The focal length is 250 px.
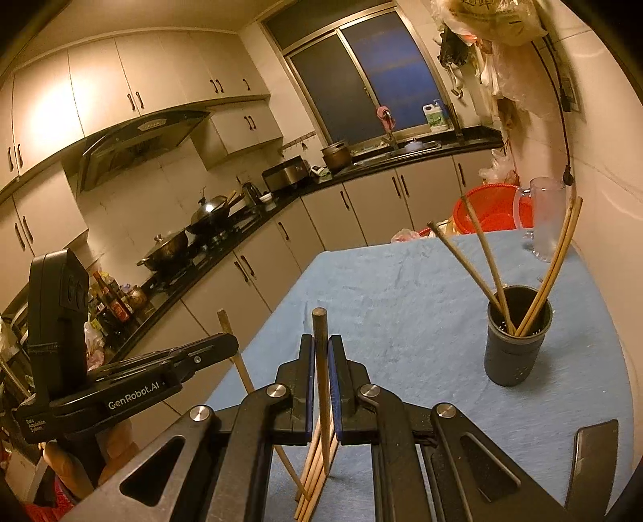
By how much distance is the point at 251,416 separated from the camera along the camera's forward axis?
6.6 cm

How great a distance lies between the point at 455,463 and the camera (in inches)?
1.65

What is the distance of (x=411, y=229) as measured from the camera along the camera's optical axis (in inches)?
60.93

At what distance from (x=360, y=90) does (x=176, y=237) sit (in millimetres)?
1787

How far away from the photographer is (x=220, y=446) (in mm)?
61

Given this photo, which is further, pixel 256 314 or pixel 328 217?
pixel 328 217

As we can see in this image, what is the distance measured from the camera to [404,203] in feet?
4.78

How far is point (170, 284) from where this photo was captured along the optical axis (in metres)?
1.06

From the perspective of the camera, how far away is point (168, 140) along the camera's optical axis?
3.954 feet

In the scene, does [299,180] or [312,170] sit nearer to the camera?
[299,180]

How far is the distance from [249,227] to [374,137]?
1.35 m

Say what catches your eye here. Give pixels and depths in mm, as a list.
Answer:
- stick (320, 333): 119 mm

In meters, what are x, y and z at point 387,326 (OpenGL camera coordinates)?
(0.121, -0.084, -0.407)

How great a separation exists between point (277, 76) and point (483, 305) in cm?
236.6

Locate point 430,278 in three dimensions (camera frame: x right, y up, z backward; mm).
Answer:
(228, 0, -458)

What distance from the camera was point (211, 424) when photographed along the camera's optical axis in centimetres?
6.2

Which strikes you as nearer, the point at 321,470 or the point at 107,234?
the point at 321,470

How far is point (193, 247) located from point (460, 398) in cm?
145.9
